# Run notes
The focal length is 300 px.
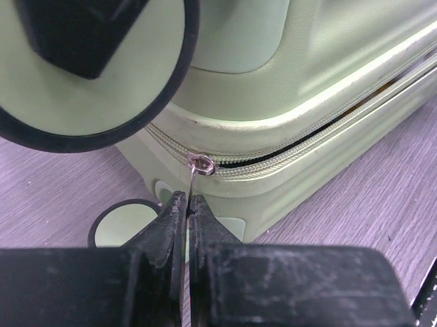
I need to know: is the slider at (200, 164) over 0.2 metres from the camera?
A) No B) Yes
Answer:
A
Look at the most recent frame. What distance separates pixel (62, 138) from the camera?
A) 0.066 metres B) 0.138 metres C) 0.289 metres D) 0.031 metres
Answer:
A
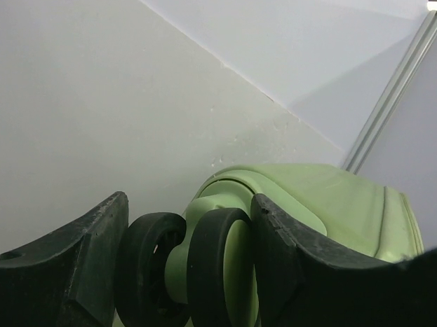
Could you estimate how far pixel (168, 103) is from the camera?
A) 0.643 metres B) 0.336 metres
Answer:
B
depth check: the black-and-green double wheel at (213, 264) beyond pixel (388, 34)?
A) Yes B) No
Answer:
B
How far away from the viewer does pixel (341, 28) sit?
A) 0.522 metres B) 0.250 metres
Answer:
A
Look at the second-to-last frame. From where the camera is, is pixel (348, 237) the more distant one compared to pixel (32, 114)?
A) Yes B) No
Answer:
A
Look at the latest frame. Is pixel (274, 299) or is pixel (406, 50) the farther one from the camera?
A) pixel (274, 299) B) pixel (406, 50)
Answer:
B
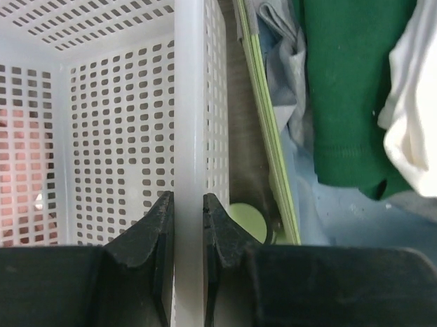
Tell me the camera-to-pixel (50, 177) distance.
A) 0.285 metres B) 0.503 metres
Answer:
A
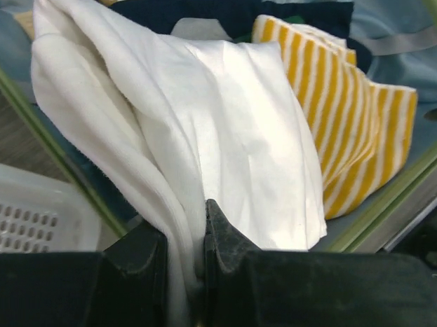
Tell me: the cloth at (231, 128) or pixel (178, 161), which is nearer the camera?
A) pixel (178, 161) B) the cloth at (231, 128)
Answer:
A
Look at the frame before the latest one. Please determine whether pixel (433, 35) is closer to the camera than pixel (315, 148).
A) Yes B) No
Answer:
A
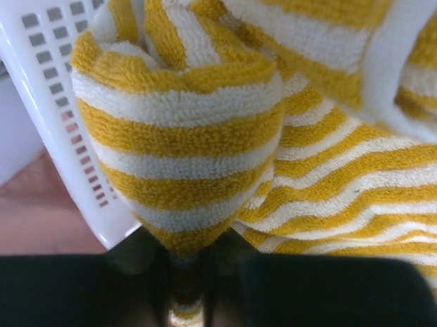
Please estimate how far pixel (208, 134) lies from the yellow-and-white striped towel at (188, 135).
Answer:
0.005 metres
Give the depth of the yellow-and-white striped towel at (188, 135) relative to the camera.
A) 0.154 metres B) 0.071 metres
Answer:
B
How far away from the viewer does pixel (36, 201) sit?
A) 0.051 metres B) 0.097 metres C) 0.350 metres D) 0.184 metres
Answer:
C
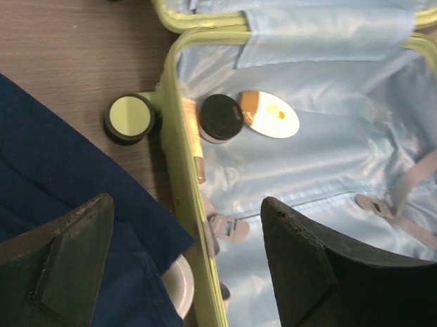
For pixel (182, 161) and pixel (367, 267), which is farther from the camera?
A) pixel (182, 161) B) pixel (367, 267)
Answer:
A
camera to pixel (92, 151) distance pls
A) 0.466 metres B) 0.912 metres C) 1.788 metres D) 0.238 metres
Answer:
D
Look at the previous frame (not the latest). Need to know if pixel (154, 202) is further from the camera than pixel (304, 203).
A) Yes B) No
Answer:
B
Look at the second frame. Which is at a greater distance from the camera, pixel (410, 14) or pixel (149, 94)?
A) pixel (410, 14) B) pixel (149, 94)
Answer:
A
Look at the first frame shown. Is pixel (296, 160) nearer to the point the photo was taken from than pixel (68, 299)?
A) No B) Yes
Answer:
A
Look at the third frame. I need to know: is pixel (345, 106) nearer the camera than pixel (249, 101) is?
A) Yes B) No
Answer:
A
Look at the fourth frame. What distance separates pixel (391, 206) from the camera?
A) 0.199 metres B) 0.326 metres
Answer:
B
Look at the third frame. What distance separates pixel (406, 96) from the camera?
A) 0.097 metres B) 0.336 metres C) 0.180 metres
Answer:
C
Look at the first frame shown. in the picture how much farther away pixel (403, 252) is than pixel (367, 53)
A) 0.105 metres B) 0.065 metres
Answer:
A
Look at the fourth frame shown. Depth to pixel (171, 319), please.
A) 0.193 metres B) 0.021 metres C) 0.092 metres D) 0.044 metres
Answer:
C
